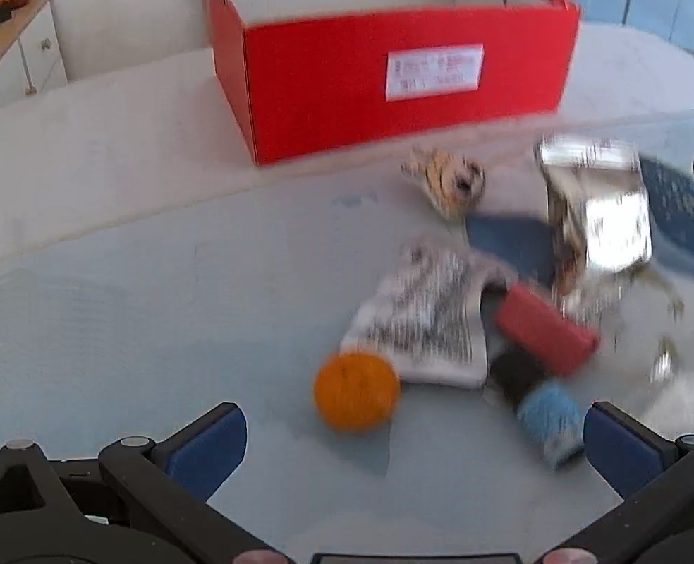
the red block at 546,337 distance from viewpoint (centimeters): 24
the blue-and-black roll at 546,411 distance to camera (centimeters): 21
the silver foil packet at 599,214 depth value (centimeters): 26
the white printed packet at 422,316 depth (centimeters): 25
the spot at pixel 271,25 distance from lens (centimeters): 30
